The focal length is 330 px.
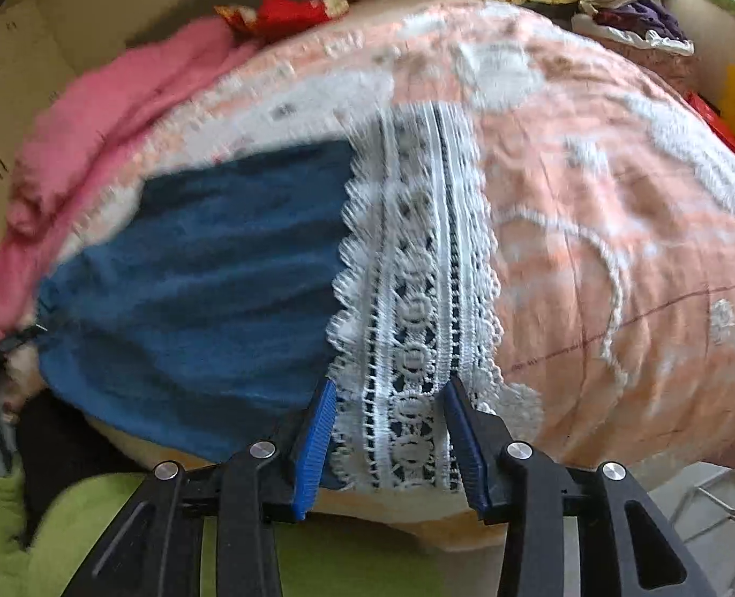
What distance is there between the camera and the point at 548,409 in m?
0.122

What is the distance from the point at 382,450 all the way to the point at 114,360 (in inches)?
9.55

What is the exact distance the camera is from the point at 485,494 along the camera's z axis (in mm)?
62

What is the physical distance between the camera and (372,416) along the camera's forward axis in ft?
0.425

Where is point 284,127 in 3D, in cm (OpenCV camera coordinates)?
(-8.6, -17.2, 29.4)

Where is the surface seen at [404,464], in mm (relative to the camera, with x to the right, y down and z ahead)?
(15, 69, 124)

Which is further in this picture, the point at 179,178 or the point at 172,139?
the point at 172,139

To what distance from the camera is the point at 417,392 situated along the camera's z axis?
0.129 m

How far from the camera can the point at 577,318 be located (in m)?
0.121

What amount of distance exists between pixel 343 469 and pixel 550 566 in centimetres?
10.6

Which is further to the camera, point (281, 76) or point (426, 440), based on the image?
point (281, 76)

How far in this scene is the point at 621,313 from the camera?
0.376 feet

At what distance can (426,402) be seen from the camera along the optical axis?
0.415 ft

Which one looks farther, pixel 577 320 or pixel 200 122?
pixel 200 122

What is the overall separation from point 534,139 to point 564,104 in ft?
0.215

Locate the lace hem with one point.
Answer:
(419,303)

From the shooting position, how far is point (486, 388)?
125 millimetres

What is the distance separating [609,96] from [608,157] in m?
0.106
